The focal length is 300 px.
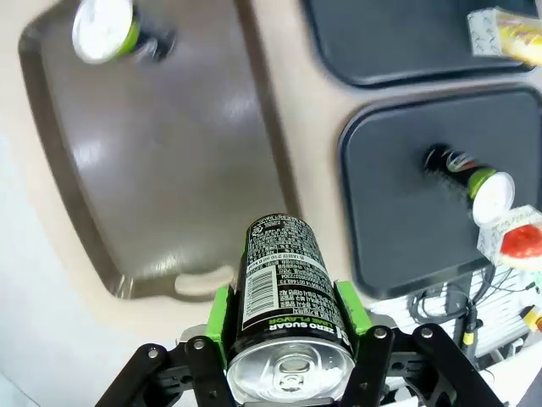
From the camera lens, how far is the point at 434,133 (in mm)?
321

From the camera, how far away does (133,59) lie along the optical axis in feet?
0.903

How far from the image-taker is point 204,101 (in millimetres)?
301

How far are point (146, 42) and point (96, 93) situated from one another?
0.422 feet

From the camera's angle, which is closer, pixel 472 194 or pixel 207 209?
pixel 472 194

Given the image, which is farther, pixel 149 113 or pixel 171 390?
pixel 149 113

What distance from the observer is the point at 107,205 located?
1.147 feet

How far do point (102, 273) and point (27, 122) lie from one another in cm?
23.5

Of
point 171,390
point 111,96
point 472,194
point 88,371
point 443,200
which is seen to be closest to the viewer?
point 171,390

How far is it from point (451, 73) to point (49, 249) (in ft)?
1.975

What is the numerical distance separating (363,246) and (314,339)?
30.7cm

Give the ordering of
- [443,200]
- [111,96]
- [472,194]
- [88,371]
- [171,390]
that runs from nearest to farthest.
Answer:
[171,390] → [472,194] → [111,96] → [443,200] → [88,371]

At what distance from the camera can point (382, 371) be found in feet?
0.260

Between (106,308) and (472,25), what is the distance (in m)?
0.650

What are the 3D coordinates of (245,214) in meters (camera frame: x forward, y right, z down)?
(0.360, -0.038, -0.006)

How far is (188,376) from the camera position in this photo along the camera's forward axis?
3.84 inches

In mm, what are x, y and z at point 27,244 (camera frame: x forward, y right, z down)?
(374, -401, 41)

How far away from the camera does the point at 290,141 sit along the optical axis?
0.325 metres

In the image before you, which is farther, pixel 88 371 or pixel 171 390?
pixel 88 371

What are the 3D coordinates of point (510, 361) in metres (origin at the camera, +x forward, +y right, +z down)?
(0.752, 0.804, 0.491)

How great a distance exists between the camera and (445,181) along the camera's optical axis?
28.8cm

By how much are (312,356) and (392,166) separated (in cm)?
29.3

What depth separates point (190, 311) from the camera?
16.78 inches
